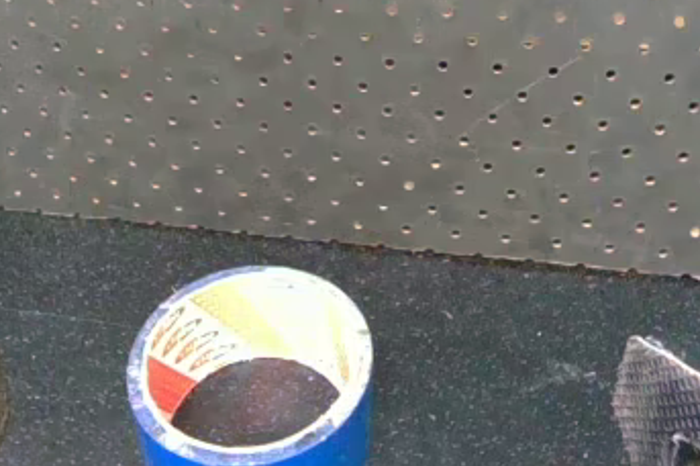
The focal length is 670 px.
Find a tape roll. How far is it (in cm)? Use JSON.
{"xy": [256, 313], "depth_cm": 29.1}
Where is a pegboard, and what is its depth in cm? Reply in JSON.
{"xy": [554, 27], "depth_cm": 30.8}
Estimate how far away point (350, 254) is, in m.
0.368
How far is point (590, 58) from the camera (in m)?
0.309
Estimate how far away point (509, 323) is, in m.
0.320
